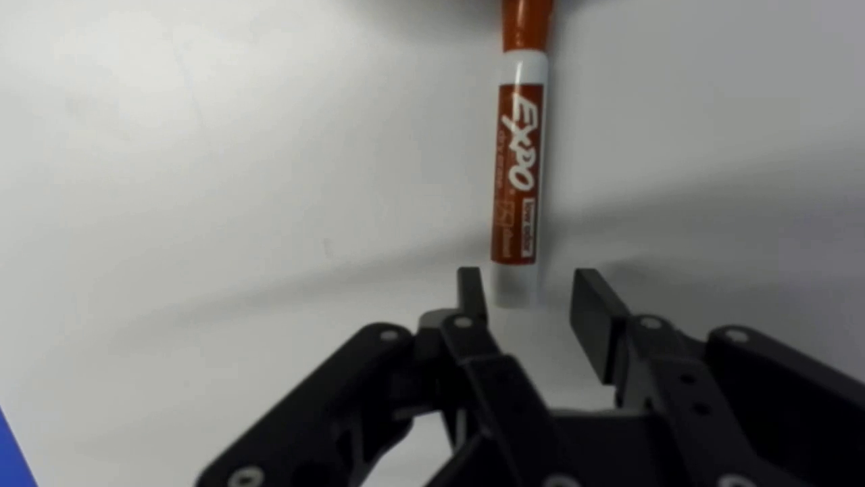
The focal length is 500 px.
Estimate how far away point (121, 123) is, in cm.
18.6
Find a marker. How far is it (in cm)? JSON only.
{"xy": [509, 281], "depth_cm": 18.0}
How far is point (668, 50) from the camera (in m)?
0.175
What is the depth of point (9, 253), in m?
0.198
